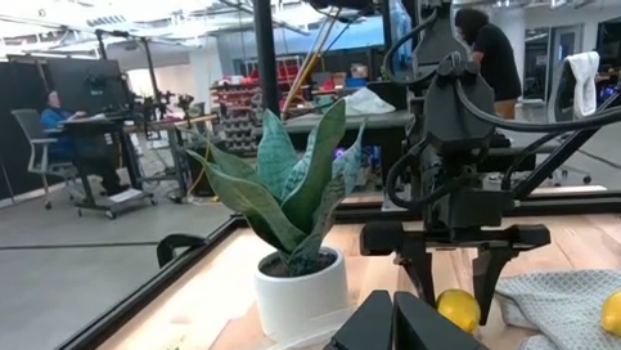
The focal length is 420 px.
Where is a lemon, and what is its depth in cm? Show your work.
Position in the image: (458, 310)
Opposite edges: (441, 293), (478, 320)
Size in the image = sqrt((478 - 441)^2 + (320 - 293)^2) = 46 px
Physical size ≈ 3.9 cm
Distance from the camera = focal length * physical size / size in the image = 420 * 3.9 / 46 = 35.6 cm
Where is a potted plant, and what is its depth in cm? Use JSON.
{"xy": [298, 278], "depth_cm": 39.2}
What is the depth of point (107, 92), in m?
3.90
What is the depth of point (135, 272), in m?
2.55
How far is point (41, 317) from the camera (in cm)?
214.0
